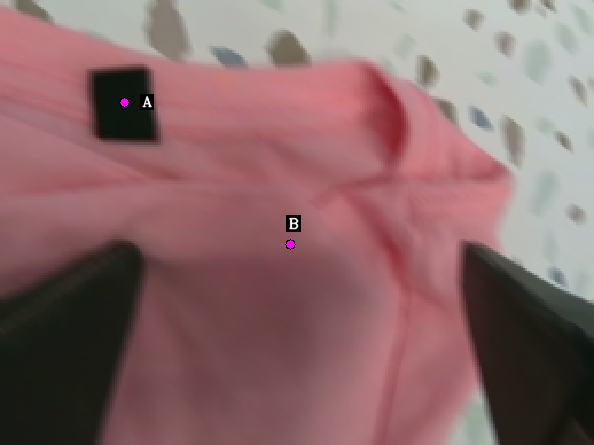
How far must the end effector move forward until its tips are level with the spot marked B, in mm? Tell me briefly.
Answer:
12 millimetres more.
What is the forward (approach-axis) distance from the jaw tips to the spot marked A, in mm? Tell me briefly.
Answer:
28 millimetres ahead.
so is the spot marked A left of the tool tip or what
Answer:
Yes
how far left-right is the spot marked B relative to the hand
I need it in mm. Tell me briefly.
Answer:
Around 3 millimetres left.
